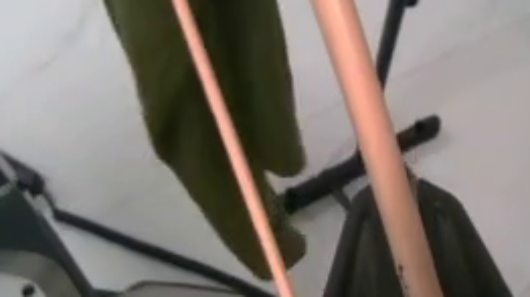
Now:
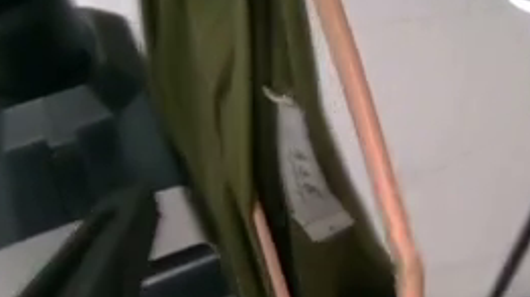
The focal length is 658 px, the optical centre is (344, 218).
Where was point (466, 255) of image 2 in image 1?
[335, 97]
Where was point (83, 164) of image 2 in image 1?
out of view
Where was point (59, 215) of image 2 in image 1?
out of view
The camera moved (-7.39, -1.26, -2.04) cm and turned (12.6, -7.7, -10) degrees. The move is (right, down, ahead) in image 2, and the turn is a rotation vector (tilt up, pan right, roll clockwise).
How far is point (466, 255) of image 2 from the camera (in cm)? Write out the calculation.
Match in image 1: (335, 97)
Lens distortion: small
Without the rotation = (335, 97) rotated by (-12.6, 7.7, 10) degrees = (432, 250)
Parallax in x = 432 − 466 = -34 px
Pixels from centre = 432 − 344 = 88 px
Depth = (focal length × move right − pixels from centre × move ahead) / parallax = (658 × (-7.39) − 88 × (-2.04)) / (-34) = (-4862.62 − (-179.52)) / (-34) = -4683.1 / (-34) = 137.7 cm
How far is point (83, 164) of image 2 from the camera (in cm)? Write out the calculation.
Match in image 1: out of view, so can't triangulate
Estimated depth ≈ 46.0 cm
